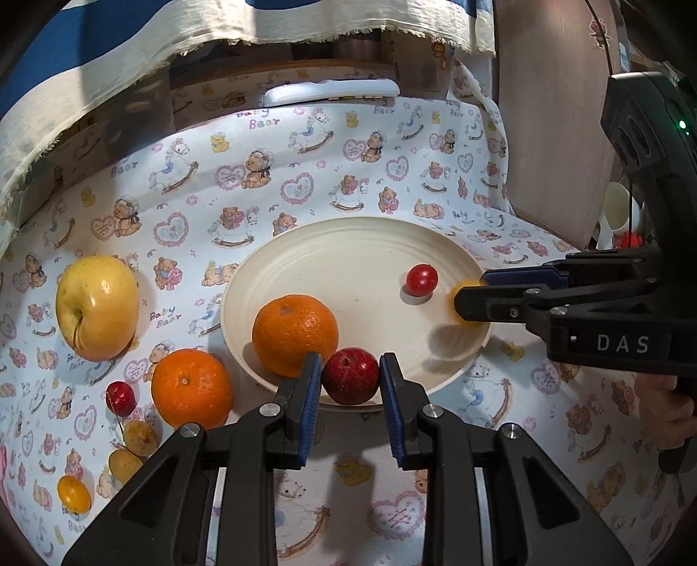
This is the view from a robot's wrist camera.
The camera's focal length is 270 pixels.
Give the depth of the surface at 417,211 relative to the camera. A rough figure will do. Answer in a sentence. Answer: Its depth is about 0.33 m.
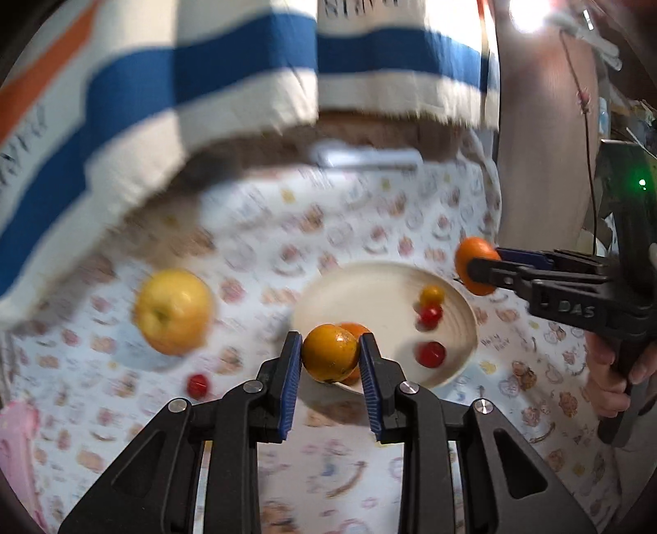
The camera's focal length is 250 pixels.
Give the depth of the surface at 412,126 relative to the camera. A rough figure will do. Answer in a sentence. Answer: Its depth is about 0.37 m.
